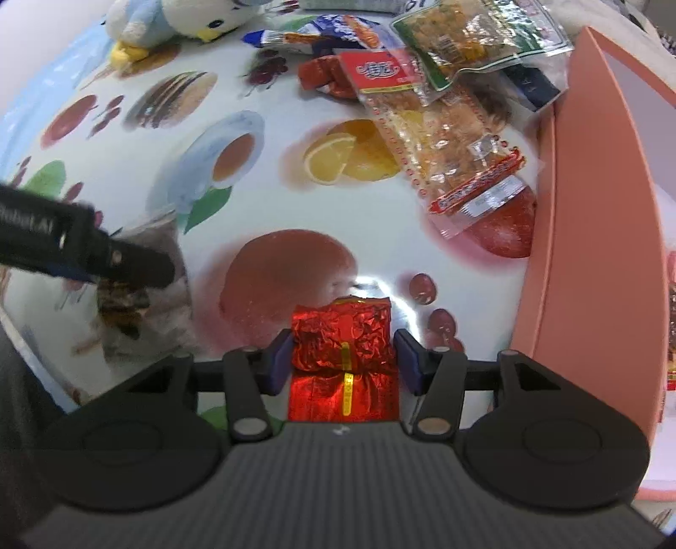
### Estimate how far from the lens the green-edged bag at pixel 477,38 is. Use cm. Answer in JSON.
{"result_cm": 20.3}

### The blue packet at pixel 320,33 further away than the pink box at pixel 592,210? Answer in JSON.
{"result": true}

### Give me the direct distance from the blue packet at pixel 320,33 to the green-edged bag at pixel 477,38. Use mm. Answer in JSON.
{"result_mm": 144}

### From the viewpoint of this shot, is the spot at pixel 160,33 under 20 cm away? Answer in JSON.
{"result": false}

